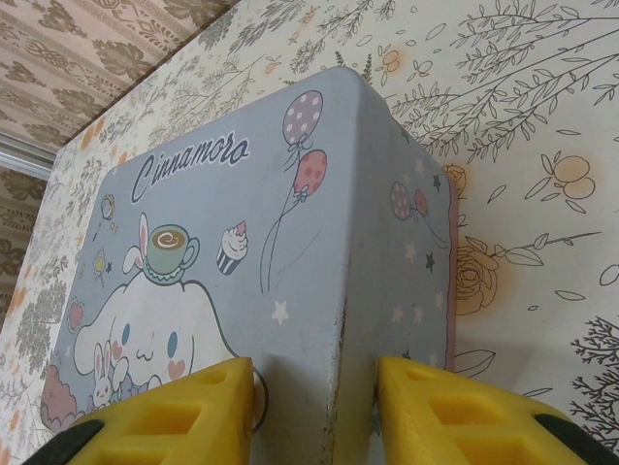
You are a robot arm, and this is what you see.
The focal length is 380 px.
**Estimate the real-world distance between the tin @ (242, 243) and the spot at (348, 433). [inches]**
2.2

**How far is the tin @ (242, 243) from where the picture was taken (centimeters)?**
10.9

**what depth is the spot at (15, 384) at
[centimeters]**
44.5

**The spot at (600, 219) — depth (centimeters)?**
11.8

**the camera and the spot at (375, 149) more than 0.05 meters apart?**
yes

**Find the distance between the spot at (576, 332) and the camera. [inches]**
4.5

